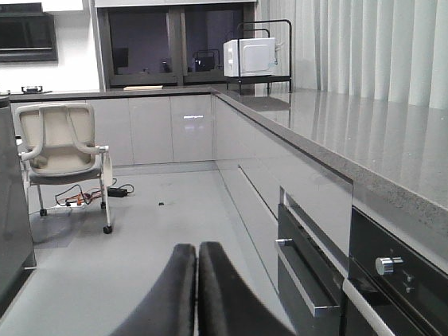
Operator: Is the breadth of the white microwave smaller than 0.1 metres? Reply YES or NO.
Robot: NO
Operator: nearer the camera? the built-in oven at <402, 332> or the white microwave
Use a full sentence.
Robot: Of the built-in oven at <402, 332> and the white microwave, the lower depth value goes to the built-in oven.
